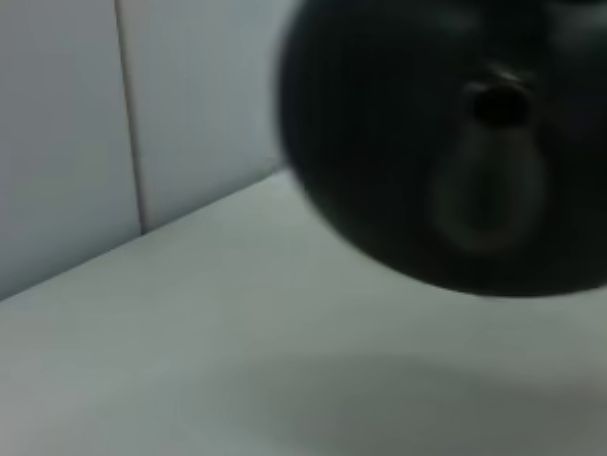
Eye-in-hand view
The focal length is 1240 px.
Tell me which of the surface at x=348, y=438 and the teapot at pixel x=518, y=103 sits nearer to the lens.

Pretty sure it's the teapot at pixel x=518, y=103.

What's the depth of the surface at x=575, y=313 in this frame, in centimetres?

45.8 cm, roughly.

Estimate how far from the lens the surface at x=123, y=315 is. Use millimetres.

I'd say 484 mm.

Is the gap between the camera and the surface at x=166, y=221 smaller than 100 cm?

yep

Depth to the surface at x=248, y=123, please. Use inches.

Approximately 24.2 in.

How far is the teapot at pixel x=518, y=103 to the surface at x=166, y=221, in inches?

Approximately 12.6 in.

